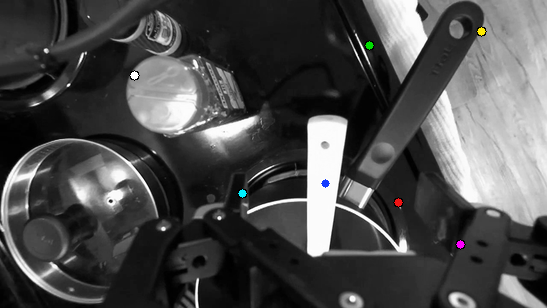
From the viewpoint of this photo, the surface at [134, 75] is 22 centimetres away.
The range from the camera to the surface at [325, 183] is 24 centimetres.
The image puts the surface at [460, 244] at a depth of 9 centimetres.
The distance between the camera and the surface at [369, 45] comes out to 34 centimetres.
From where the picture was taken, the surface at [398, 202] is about 37 centimetres away.
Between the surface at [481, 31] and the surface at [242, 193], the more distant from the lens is the surface at [481, 31].
